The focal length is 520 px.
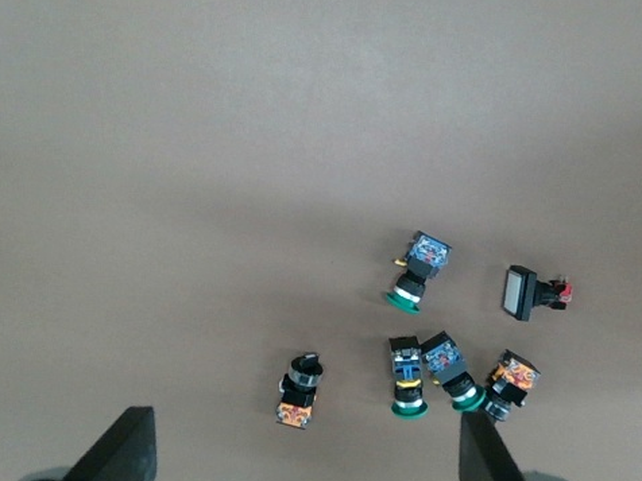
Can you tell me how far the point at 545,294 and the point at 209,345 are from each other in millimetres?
345

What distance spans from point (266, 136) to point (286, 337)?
0.205m

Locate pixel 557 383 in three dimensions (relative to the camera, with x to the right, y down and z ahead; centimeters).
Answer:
(24.9, 15.1, 53.8)

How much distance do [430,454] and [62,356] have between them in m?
0.405

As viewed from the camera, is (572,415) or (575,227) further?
(572,415)

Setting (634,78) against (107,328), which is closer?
(634,78)

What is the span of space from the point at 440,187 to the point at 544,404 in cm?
25.8

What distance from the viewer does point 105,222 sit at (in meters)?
0.535

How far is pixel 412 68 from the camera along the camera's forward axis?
0.492 m

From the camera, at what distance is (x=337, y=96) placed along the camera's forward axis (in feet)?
1.642

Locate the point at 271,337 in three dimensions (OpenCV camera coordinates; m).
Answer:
(-0.050, 0.100, 0.546)

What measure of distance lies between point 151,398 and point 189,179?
0.237m

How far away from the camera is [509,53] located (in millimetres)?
484

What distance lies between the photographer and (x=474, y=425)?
0.444 ft

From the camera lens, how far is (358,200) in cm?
51.6

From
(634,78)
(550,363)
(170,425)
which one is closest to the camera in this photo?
(634,78)

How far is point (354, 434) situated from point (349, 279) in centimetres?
17.1

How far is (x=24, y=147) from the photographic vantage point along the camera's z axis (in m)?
0.527

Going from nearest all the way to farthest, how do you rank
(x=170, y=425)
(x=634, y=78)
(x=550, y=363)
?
(x=634, y=78) < (x=550, y=363) < (x=170, y=425)

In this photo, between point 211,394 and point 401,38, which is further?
point 211,394

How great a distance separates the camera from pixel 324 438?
22.13 inches

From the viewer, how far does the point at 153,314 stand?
548mm

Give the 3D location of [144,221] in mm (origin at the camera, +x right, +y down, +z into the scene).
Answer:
(-176, -19, 532)
